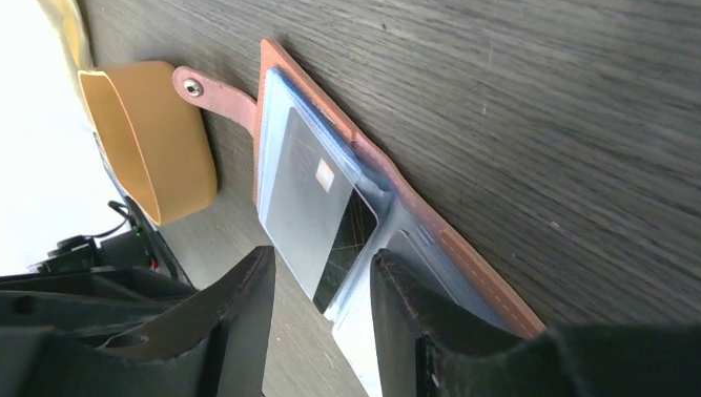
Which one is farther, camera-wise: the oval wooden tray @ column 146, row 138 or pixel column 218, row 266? Pixel column 218, row 266.
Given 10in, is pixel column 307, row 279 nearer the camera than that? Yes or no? Yes.
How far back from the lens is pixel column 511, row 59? 99mm.
